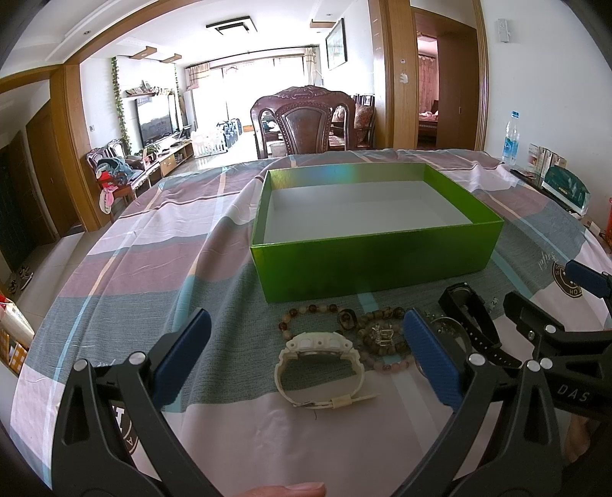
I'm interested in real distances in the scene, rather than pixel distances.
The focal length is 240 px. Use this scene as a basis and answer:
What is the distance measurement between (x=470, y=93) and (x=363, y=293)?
309.7 cm

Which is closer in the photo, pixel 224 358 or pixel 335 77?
pixel 224 358

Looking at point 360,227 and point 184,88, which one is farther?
point 184,88

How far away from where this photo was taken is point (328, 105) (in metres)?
0.881

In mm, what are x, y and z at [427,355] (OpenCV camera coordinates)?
(48, 44, 77)

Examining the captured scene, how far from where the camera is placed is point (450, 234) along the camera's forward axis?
201mm

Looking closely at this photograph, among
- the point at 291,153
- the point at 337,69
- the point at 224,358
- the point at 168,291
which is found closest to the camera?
the point at 224,358

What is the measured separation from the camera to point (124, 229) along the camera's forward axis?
406 mm

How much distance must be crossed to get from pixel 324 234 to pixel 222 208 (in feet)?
0.726

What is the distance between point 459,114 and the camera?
2183mm

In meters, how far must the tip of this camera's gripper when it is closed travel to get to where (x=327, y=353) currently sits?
0.054

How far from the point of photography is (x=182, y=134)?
424.5 centimetres

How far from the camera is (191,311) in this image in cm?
22.3

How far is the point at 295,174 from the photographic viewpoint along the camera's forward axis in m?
0.364

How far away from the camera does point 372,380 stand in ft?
0.528

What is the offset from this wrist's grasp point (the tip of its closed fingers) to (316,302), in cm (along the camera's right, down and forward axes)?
(1.0, 2.4, 10.3)

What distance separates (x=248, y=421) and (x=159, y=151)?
14.264ft

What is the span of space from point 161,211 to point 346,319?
1.493 ft

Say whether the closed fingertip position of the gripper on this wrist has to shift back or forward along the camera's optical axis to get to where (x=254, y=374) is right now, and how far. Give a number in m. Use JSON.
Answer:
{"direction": "forward", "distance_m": 0.040}

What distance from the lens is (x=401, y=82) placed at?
5.522 feet

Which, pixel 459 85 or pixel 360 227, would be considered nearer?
pixel 360 227

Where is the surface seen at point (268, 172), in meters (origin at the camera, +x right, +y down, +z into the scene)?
(-0.060, -0.109, 0.350)

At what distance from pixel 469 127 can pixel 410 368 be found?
311.7cm

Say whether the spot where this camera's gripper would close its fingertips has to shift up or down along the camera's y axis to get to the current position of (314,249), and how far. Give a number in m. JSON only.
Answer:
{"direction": "up", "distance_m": 0.030}

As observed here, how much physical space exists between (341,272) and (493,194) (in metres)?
0.485

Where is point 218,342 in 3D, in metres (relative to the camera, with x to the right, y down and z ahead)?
(-0.077, 0.086, 0.183)

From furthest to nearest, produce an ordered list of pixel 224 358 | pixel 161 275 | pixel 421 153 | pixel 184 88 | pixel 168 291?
1. pixel 184 88
2. pixel 421 153
3. pixel 161 275
4. pixel 168 291
5. pixel 224 358
